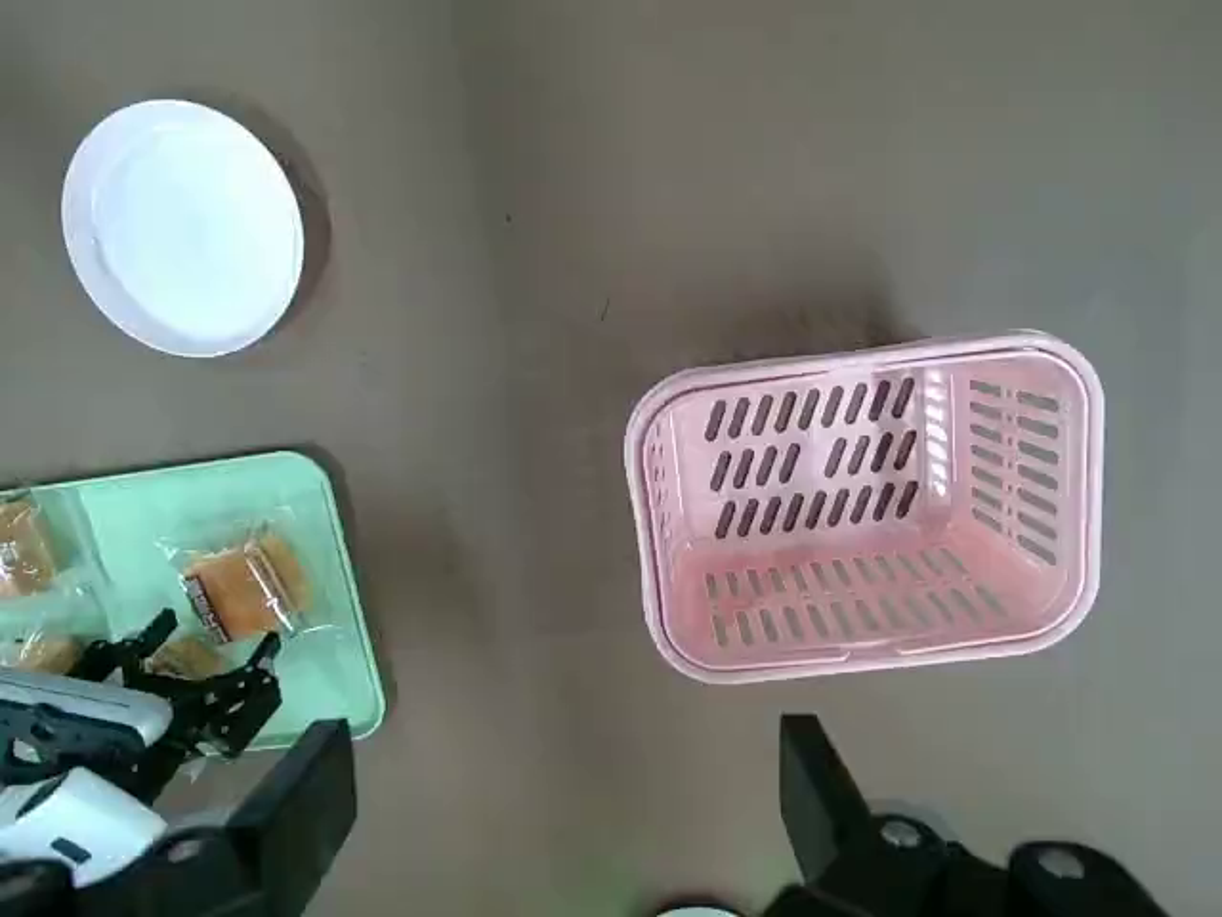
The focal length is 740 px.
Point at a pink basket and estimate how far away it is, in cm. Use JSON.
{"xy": [871, 507], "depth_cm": 59.0}
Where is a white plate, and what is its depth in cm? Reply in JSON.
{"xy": [184, 237], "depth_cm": 56.5}
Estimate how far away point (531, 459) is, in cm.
59.7
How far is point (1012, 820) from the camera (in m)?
0.650
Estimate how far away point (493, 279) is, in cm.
56.5
